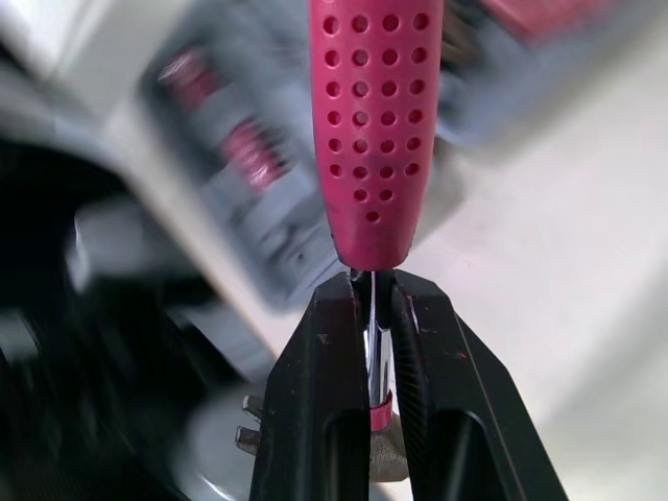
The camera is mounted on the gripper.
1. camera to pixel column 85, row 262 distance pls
14.8 inches
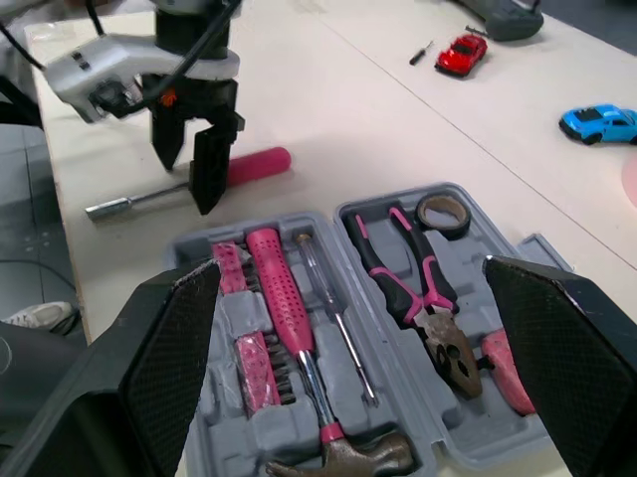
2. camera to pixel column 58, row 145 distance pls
14.7 inches
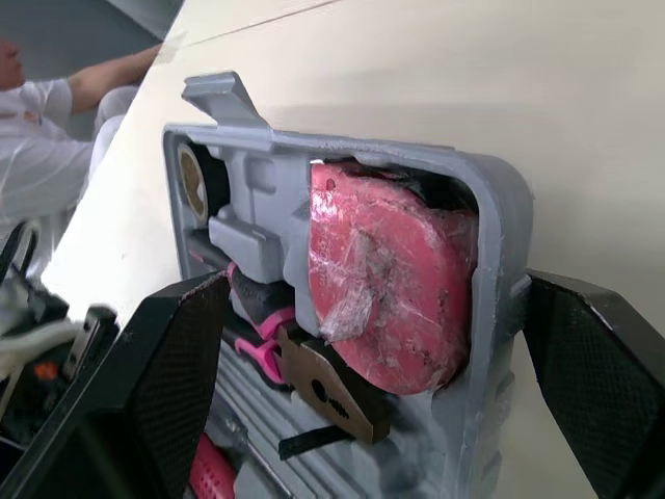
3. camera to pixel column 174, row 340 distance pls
2.6 inches
